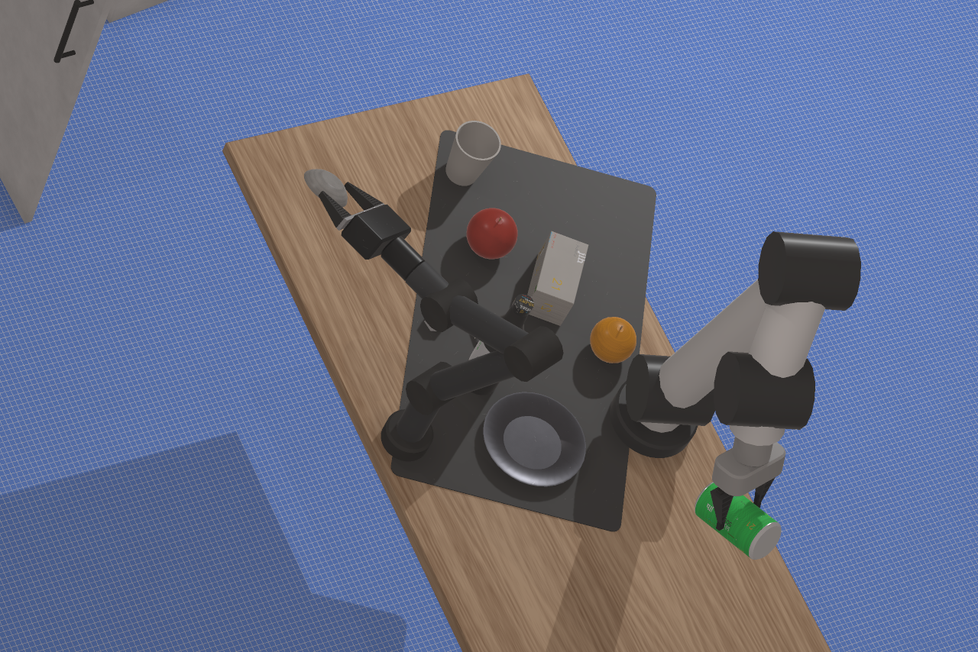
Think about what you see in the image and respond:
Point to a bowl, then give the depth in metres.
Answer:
(326, 185), 5.387 metres

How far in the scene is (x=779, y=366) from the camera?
5.17 m

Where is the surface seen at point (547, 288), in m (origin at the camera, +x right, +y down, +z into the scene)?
(0.092, -0.059, 5.736)

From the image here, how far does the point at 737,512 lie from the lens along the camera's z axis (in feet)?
17.53

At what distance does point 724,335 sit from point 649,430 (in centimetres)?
36.5

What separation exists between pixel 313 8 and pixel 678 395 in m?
1.53

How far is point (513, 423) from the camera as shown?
18.583ft

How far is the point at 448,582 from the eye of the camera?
216.08 inches

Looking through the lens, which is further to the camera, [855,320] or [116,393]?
[855,320]

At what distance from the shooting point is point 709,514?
5.37 metres

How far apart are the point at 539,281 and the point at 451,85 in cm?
113.7

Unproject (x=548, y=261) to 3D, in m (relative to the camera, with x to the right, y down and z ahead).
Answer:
(0.093, -0.102, 5.764)

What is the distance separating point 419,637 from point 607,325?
745mm

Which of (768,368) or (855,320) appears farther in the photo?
(855,320)

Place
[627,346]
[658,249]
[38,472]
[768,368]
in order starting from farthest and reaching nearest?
[658,249], [38,472], [627,346], [768,368]

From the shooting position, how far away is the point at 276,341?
6.39 m

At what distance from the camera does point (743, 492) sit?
5.28m

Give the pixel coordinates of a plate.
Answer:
[534,439]

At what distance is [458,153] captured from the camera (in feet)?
19.06
